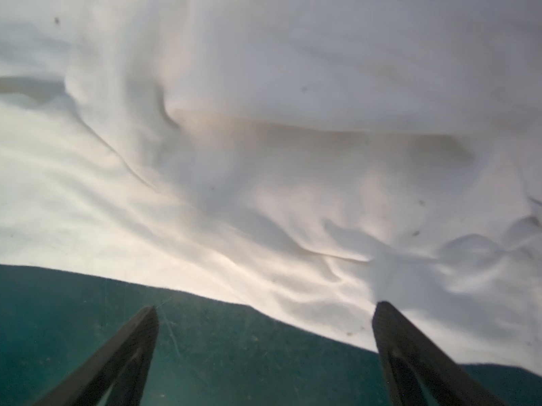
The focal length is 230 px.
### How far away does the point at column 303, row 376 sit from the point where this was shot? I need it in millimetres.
168

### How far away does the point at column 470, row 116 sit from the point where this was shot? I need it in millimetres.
99

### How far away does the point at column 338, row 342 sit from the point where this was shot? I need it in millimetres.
154

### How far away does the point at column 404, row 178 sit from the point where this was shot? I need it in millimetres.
111

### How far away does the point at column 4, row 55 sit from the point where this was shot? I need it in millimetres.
98

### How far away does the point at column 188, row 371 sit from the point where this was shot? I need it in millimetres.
178

